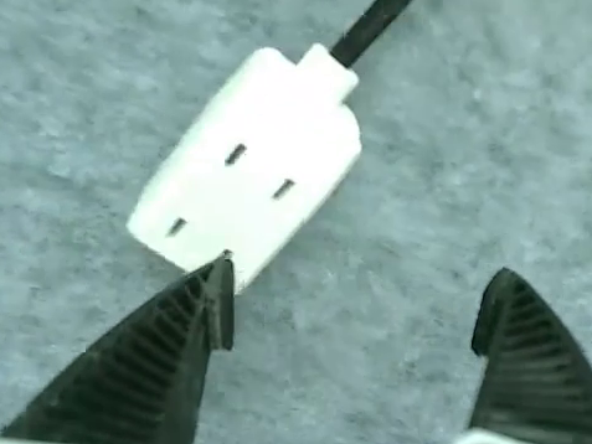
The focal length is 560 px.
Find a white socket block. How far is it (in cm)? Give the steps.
Location: (253, 168)
Endpoints: (176, 264), (338, 62)
Size in pixels = √((338 - 176)² + (264 - 62)²) = 259 px
Actual size ≈ 5.6 cm
Distance = focal length × actual size / size in pixels = 560 × 5.6 / 259 = 12.1 cm
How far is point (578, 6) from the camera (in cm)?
12.3
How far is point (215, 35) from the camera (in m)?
0.124
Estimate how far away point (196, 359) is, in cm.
10.3
